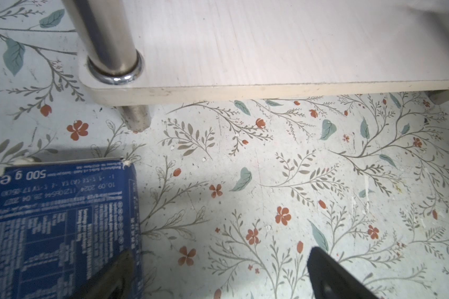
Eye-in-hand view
How far are the pincers' tips from the narrow blue box at pixel (58, 225)? Give it in centimetres. Tell me briefly.
Measured from the fingertips, the narrow blue box at pixel (58, 225) is 9.3 cm away.

